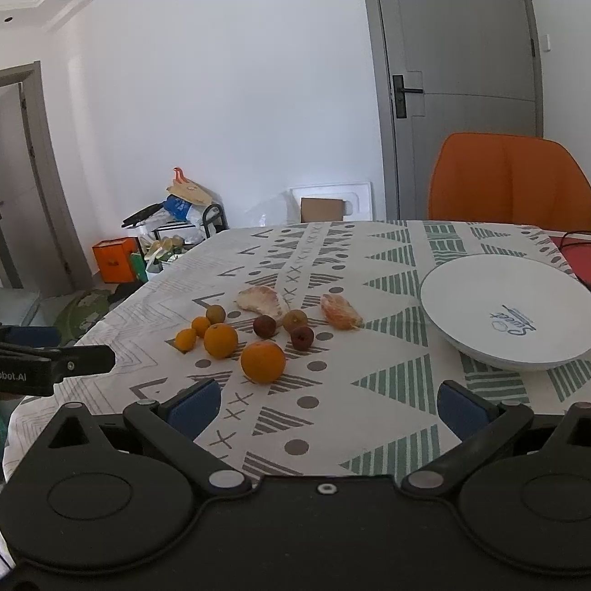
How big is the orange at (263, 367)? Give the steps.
True size ≈ 3.9 cm
Opposite edges: (261, 341), (265, 383)
Size in pixels = sqrt((265 - 261)^2 + (383 - 341)^2) = 42 px
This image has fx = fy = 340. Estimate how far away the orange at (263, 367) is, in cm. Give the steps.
Depth = focal length * true size / size in pixels = 340 * 3.9 / 42 = 31.6 cm
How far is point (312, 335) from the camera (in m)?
0.348
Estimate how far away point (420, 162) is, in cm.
164.3
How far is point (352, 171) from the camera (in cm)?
175.9
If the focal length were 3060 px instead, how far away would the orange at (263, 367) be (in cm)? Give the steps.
Depth = focal length * true size / size in pixels = 3060 * 3.9 / 42 = 284.1 cm
